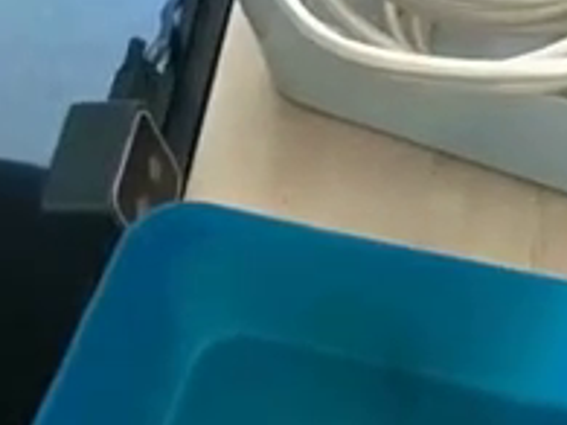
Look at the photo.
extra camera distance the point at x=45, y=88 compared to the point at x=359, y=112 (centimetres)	113.7
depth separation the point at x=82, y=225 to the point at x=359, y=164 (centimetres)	5.9
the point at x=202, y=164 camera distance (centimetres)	38.2
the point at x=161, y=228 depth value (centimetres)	29.0
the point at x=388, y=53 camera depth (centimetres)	29.3
